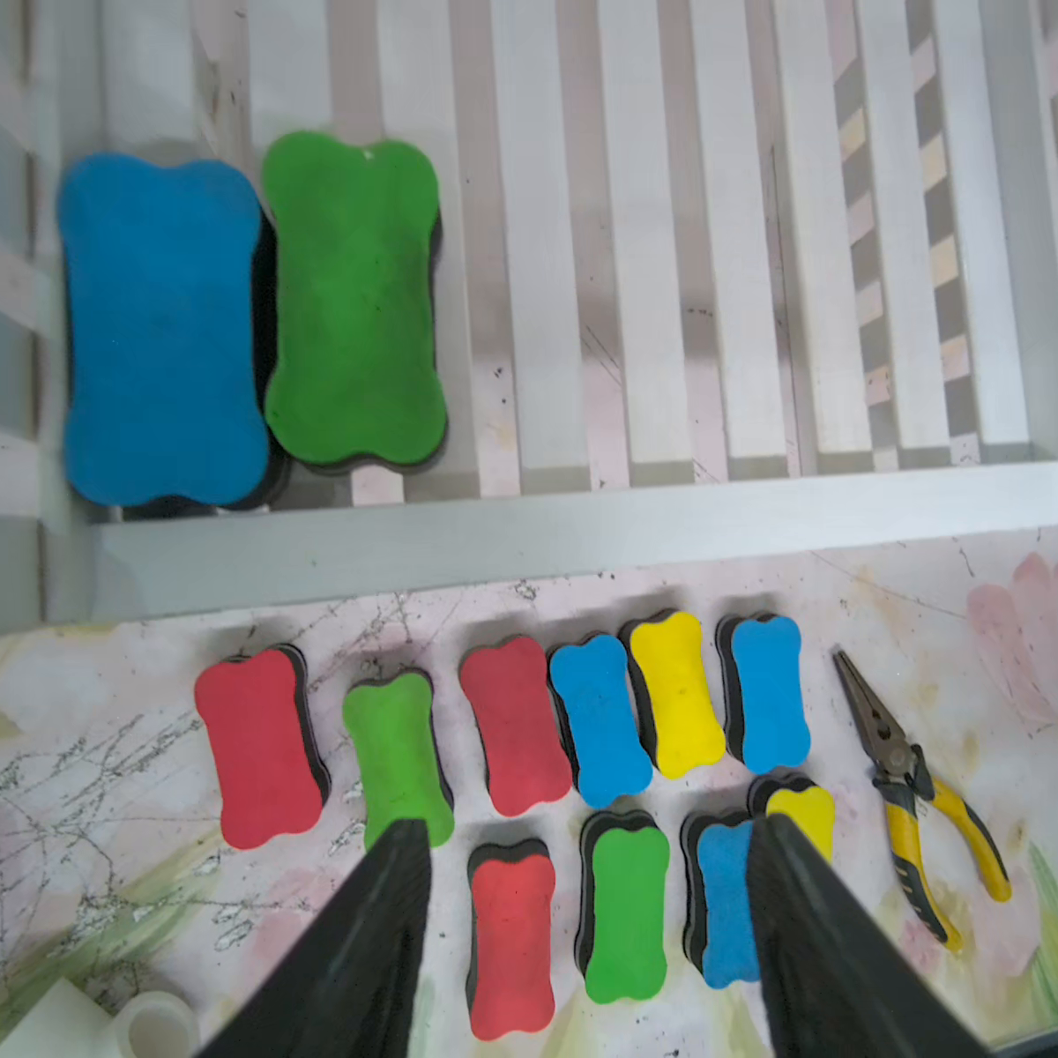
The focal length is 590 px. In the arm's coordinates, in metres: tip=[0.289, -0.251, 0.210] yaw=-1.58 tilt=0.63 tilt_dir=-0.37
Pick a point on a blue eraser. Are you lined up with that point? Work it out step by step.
Blue eraser: pixel (162, 329)
Where the gripper would land, going straight down: (491, 681)
Offset right in the image ≈ -0.082 m
Offset up in the image ≈ 0.090 m
Image right, in the arm's axes = (cos(yaw), sin(yaw)) = (cos(-1.58), sin(-1.58)) = (-0.009, -1.000)
Image up, in the arm's axes = (-sin(yaw), cos(yaw)) = (1.000, -0.009)
Move = offset right × image right + offset up × image up = -0.082 × (-0.009, -1.000) + 0.090 × (1.000, -0.009) = (0.091, 0.081) m
Target = tip + move = (0.289, -0.251) + (0.091, 0.081) = (0.380, -0.170) m
Length of the move = √(0.091² + 0.081²) = 0.122 m
Lined up (within 0.02 m)? 0.122 ≥ 0.02, so no
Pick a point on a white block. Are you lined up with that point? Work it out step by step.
White block: pixel (58, 1027)
Where the gripper would land, going straight down: (491, 681)
Offset right in the image ≈ -0.152 m
Offset up in the image ≈ -0.107 m
Image right, in the arm's axes = (cos(yaw), sin(yaw)) = (cos(-1.58), sin(-1.58)) = (-0.009, -1.000)
Image up, in the arm's axes = (-sin(yaw), cos(yaw)) = (1.000, -0.009)
Move = offset right × image right + offset up × image up = -0.152 × (-0.009, -1.000) + (-0.107) × (1.000, -0.009) = (-0.106, 0.153) m
Target = tip + move = (0.289, -0.251) + (-0.106, 0.153) = (0.183, -0.098) m
Length of the move = √((-0.106)² + 0.153²) = 0.186 m
Lined up (within 0.02 m)? 0.186 ≥ 0.02, so no
